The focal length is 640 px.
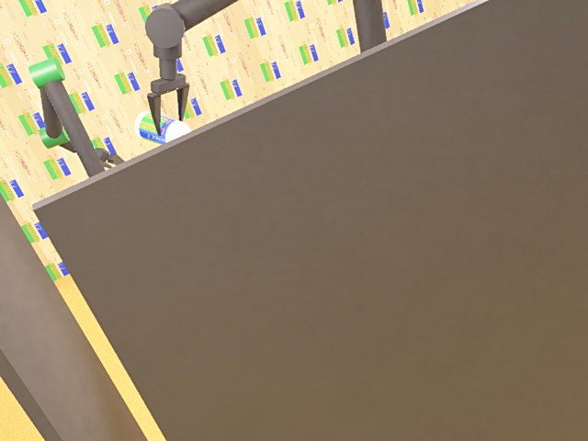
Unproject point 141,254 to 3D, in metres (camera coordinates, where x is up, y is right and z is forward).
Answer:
(-0.032, -0.142, 0.601)

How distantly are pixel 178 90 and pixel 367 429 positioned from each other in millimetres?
1049

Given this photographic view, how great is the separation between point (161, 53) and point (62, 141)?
38.1 centimetres

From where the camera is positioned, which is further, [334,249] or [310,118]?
[334,249]

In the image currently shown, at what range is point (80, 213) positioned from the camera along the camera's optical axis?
1.860 feet

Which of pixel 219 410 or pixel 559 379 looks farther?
pixel 559 379

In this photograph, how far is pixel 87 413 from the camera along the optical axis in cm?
123.3

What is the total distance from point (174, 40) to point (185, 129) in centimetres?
21.7

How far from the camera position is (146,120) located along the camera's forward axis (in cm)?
159.0

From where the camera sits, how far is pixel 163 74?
4.942 ft

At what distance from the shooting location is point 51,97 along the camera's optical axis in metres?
1.418

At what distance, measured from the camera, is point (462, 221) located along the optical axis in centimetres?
74.4

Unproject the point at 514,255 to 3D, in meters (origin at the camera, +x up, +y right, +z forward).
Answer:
(-0.044, 0.273, 0.794)

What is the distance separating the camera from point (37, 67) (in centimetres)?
139.0

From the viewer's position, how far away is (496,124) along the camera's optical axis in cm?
72.2

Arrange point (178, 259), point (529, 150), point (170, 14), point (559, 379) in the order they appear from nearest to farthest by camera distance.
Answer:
point (178, 259) < point (529, 150) < point (559, 379) < point (170, 14)

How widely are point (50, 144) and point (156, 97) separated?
0.343 m
